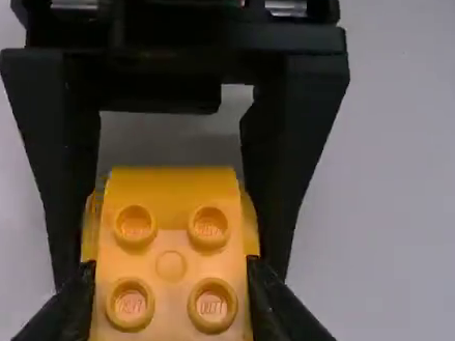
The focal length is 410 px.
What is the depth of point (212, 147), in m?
0.188
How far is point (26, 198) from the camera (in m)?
0.170
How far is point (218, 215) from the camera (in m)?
0.091
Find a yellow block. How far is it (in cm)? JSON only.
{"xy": [169, 232], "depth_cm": 9.0}
